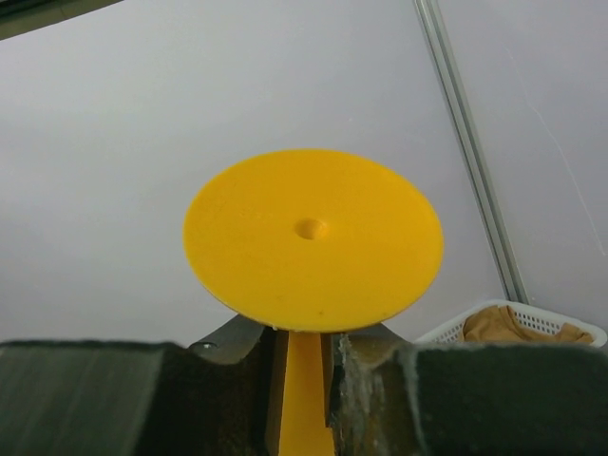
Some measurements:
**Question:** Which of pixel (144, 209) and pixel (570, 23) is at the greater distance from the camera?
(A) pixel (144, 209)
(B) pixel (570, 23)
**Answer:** A

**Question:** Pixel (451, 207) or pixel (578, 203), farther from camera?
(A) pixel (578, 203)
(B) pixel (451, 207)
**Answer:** B

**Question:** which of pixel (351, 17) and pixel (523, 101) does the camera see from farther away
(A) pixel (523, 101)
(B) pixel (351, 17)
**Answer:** B

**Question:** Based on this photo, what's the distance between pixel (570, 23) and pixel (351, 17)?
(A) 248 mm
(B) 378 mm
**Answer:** B

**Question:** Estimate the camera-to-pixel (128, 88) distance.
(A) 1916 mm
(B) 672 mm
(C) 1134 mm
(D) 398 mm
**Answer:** B

